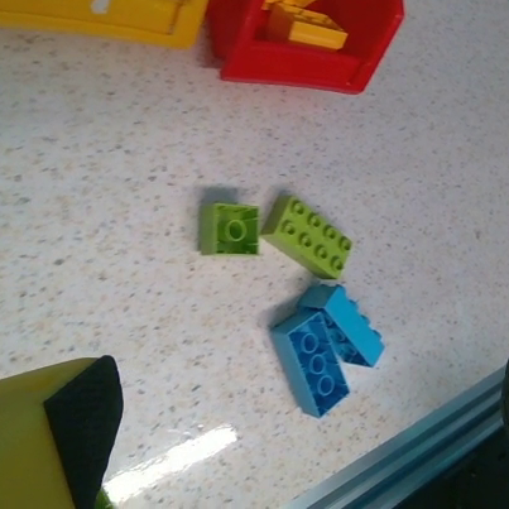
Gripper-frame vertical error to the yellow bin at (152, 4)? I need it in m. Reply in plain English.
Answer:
The gripper's vertical error to the yellow bin at (152, 4), expressed in its own frame, is 0.049 m up.
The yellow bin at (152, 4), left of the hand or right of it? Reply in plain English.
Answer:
Left for the yellow bin at (152, 4).
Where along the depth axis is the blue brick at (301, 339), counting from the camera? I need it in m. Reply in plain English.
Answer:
Estimated at 0.325 m.
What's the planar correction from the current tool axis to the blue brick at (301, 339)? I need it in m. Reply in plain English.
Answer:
It's 0.008 m left and 0.153 m down in the gripper's frame.
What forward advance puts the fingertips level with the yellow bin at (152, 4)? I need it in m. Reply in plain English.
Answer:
0.215 m.
